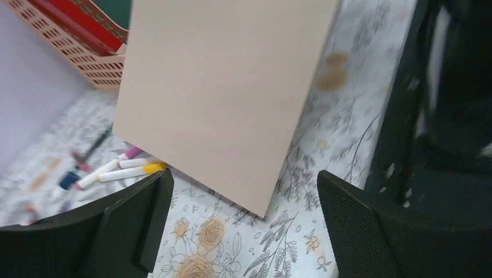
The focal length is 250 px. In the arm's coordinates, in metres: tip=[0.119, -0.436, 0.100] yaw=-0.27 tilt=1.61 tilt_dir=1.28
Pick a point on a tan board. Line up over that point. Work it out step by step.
Tan board: pixel (221, 62)
Where the gripper would land: (289, 230)
Error right in the picture ~ -0.021 m
Error up in the picture ~ 0.130 m
Picture right, in the arm's axes = (cos(yaw), sin(yaw)) = (cos(-0.27), sin(-0.27)) = (0.964, -0.267)
Picture up, in the arm's axes = (-sin(yaw), cos(yaw)) = (0.267, 0.964)
Move = error right * picture right + error up * picture up = -0.021 * (0.964, -0.267) + 0.130 * (0.267, 0.964) = (0.014, 0.131) m
Goal = tip + move = (0.119, -0.436) + (0.014, 0.131) = (0.133, -0.305) m
Distance to move = sqrt(0.014**2 + 0.131**2) = 0.132 m
Lined up to begin with (within 0.02 m)? 0.132 >= 0.02, so no
